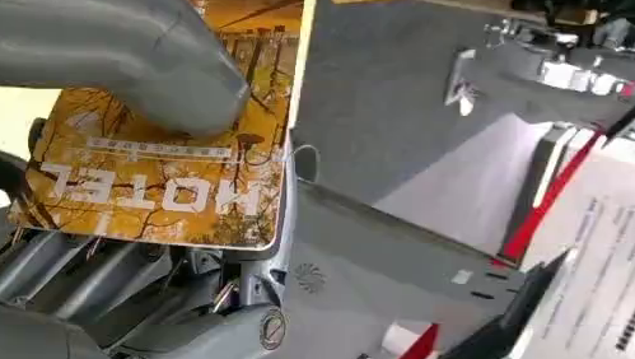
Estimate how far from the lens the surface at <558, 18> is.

197.1cm

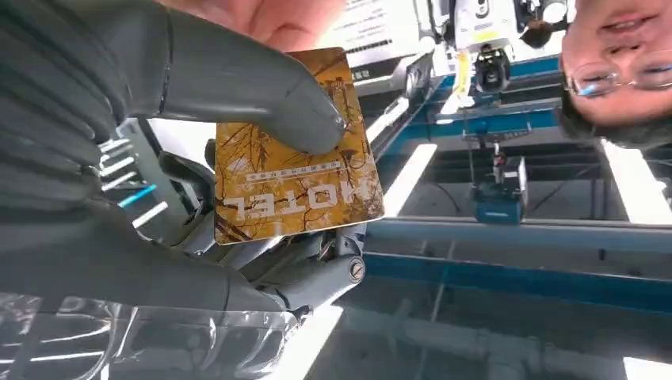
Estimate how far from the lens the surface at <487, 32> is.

167.0cm

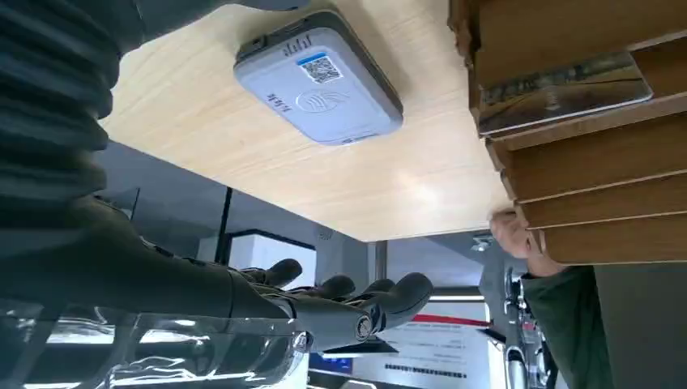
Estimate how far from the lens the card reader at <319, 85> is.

24.0cm

